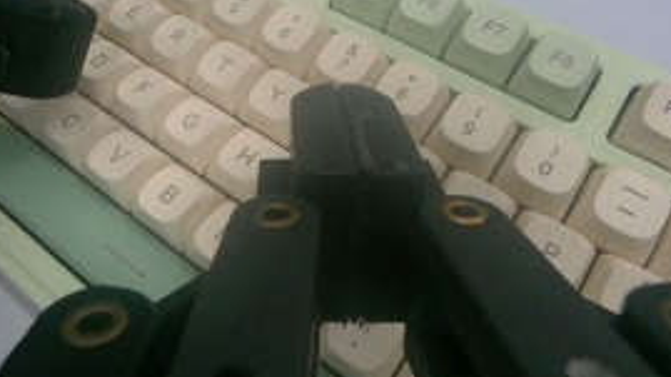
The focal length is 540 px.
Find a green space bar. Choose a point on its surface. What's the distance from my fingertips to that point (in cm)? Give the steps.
Where the fingertips would meet: pixel (341, 166), depth ≈ 11.2 cm
Green space bar: pixel (103, 243), depth ≈ 12.9 cm
Forward = object depth - fingertip depth = 12.9 - 11.2 = 1.7 cm
Right of the fingertips ≈ -5.5 cm
Down from the fingertips ≈ 1.9 cm
Straight-line distance = √(forward² + right² + down²) = √(1.7² + (-5.5)² + 1.9²) = 6.1 cm
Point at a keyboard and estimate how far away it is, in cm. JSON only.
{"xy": [654, 171], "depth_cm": 12.9}
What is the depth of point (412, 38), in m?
0.153
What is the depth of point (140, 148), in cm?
14.2
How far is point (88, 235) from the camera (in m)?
0.131
